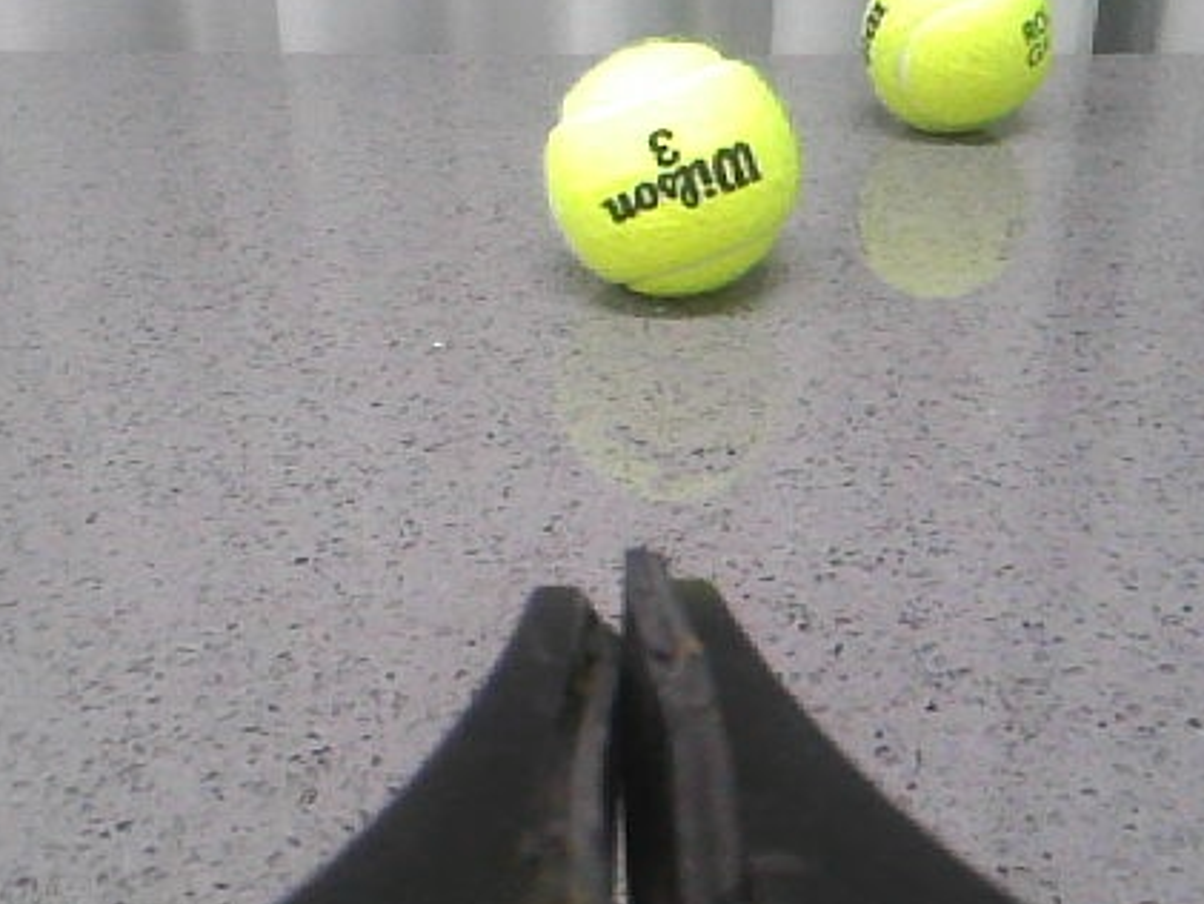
Measured across, the ball near (673, 164) comes to 64 millimetres.
The photo places the ball near (673, 164) at a depth of 349 millimetres.
